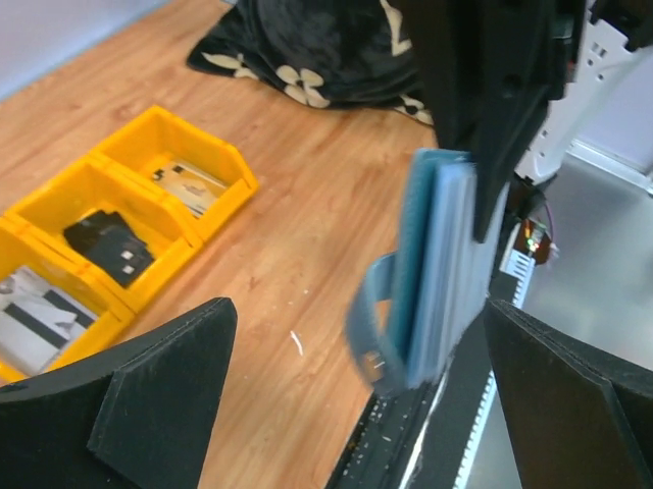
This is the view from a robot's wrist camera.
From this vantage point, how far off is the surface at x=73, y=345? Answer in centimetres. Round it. About 48 centimetres
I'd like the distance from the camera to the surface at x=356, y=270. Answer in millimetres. About 618 millimetres
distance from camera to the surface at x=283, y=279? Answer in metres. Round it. About 0.60 metres
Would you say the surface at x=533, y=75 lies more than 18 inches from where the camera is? No
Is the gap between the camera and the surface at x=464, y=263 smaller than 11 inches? Yes
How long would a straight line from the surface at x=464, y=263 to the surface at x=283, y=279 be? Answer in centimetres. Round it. About 42 centimetres
